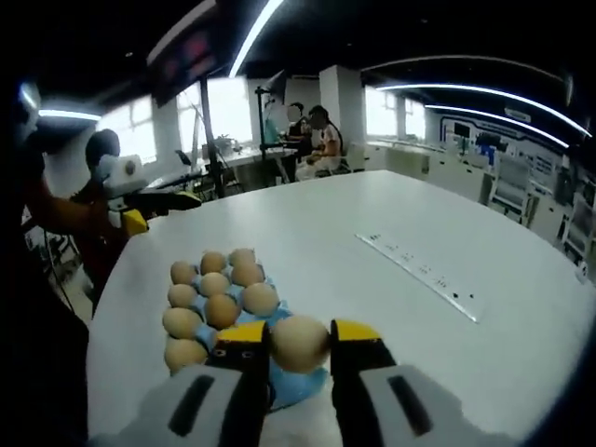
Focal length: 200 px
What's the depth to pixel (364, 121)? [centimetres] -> I'd say 378.1 cm.
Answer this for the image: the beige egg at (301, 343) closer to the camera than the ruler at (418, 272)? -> yep
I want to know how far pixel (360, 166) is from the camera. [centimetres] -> 344.9 cm.
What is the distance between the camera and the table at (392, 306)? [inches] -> Around 8.7 in.
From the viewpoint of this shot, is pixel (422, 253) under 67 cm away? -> yep
